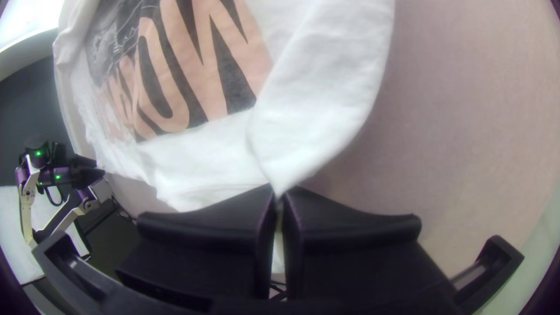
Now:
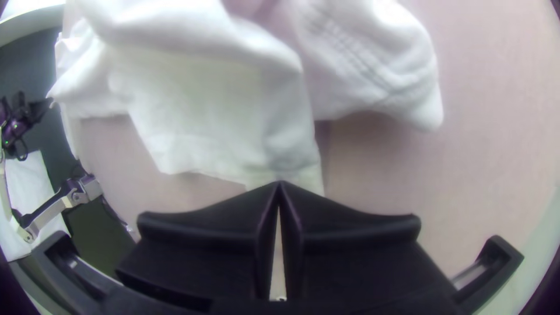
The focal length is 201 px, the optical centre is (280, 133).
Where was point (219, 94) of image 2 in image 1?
out of view
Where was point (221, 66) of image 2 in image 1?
out of view
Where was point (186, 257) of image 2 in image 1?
on the gripper
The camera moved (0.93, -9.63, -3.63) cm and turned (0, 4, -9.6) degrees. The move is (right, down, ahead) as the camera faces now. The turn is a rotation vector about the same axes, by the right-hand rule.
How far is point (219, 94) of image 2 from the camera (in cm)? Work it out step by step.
Same point in image 1: out of view, so can't triangulate
Depth by eye ≈ 12.4 cm
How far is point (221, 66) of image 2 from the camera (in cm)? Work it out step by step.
Same point in image 1: out of view, so can't triangulate
Depth by eye ≈ 11.3 cm
